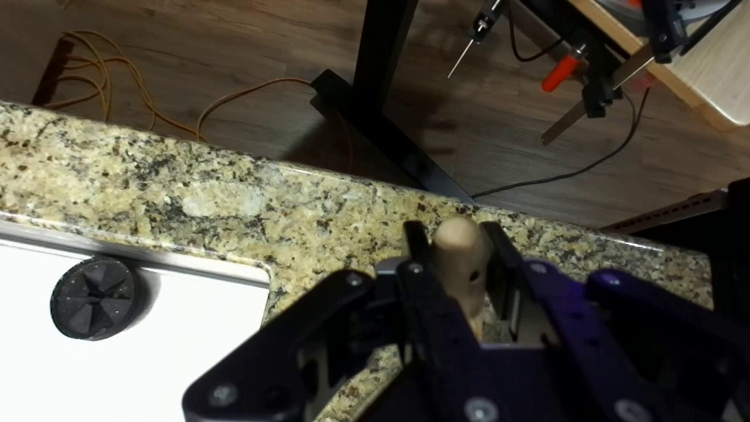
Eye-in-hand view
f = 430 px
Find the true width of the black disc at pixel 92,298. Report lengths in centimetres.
Something like 8.7 centimetres.
